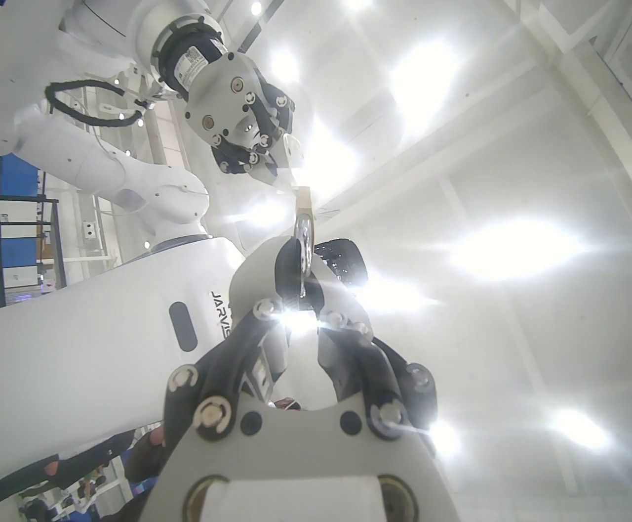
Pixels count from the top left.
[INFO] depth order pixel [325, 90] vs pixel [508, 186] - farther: Pixel [325, 90].
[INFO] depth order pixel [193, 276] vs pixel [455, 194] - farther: Pixel [455, 194].
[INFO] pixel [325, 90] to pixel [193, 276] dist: 6.88 metres.
